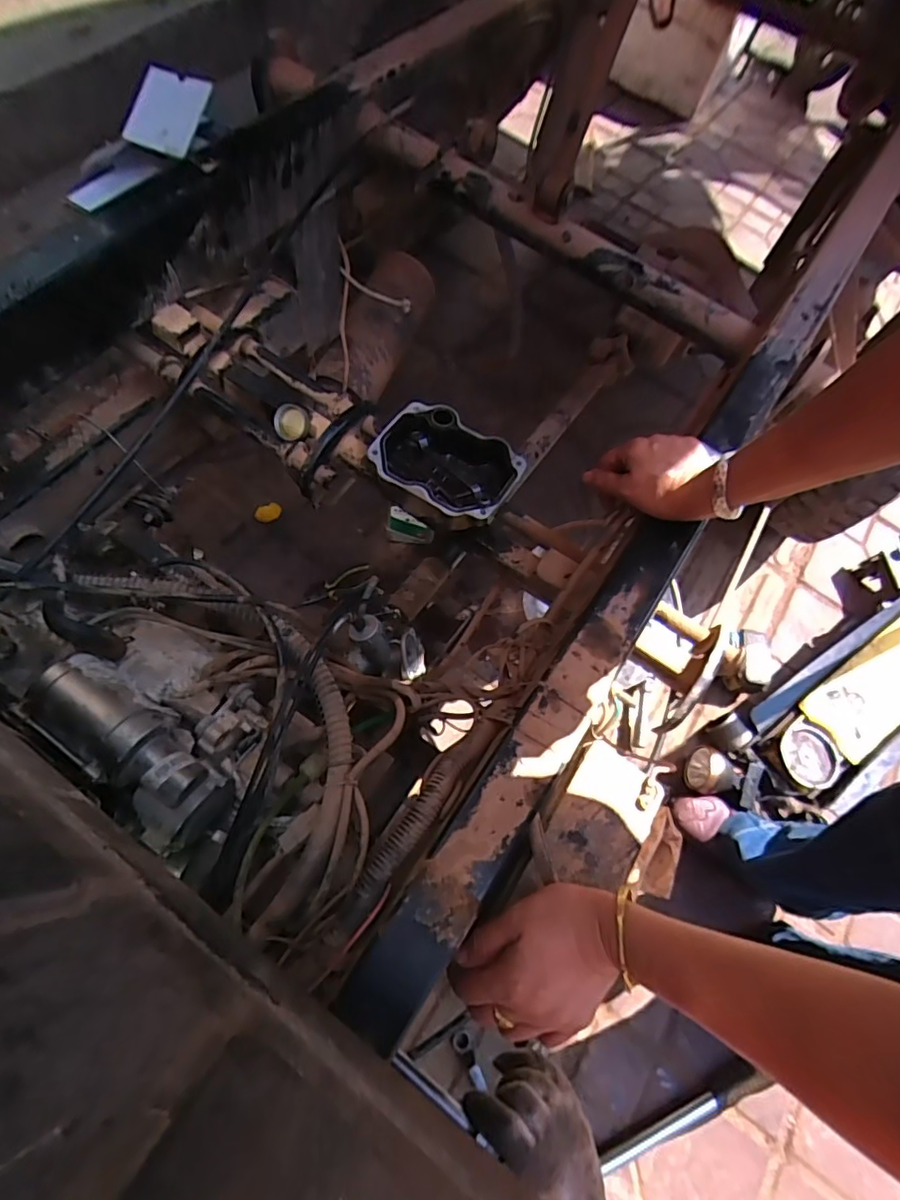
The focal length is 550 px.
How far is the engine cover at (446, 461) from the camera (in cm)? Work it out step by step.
Edge pixels: (385, 425), (506, 498)
True size ≈ 15.9 cm
Apparent size = √((506 - 385)² + (498 - 425)²) = 141 px
Depth = focal length · true size / apparent size = 550 · 15.9 / 141 = 62.0 cm
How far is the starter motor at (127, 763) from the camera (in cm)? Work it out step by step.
Edge pixels: (40, 673), (213, 830)
True size ≈ 19.6 cm
Apparent size = √((213 - 40)² + (830 - 673)²) = 234 px
Depth = focal length · true size / apparent size = 550 · 19.6 / 234 = 46.1 cm
